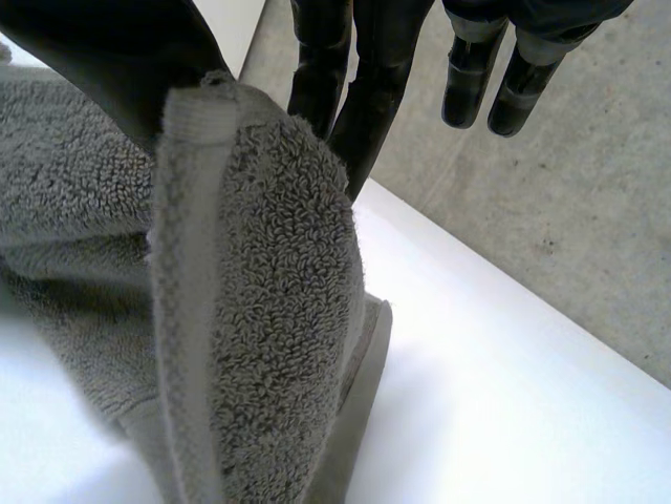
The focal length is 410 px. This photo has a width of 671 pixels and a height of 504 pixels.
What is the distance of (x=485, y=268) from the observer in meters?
0.640

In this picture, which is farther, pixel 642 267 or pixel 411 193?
pixel 411 193

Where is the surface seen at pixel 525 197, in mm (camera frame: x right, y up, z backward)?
(303, 79, -643)

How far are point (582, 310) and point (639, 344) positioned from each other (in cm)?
8.0

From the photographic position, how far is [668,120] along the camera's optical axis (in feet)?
1.743

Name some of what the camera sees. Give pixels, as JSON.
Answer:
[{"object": "towel", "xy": [273, 315]}]

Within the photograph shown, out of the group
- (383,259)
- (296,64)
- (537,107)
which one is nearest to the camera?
(383,259)

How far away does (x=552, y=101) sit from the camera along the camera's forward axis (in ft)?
2.003

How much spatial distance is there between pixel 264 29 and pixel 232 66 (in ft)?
0.371

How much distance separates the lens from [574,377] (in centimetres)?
46.0

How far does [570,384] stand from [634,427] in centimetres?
7.0

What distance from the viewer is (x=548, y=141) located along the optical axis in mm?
617

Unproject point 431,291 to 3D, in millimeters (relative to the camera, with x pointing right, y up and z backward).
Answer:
(114, -49, -472)

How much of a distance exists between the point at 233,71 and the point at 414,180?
527mm

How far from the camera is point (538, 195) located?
2.073 feet

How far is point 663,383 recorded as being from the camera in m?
0.553

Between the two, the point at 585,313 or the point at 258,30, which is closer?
the point at 585,313

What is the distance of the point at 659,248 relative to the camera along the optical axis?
0.546m
